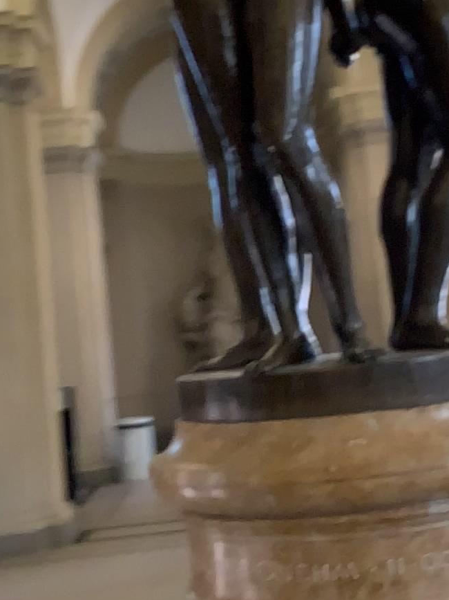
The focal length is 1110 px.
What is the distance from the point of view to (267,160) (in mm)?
1366

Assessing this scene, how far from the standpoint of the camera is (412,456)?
1.29 meters

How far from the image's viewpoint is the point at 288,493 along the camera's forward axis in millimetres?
1304

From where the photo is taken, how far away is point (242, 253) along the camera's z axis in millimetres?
1535

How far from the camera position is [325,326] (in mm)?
1390

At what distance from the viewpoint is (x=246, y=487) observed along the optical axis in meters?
1.33

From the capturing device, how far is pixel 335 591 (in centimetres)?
132

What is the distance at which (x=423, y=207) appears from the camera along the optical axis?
151 cm

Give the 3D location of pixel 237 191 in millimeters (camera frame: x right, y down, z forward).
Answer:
(17, -146, 1504)

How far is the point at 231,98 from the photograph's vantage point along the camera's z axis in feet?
4.62

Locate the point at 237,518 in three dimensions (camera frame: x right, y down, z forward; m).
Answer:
(0.02, 0.26, 1.37)
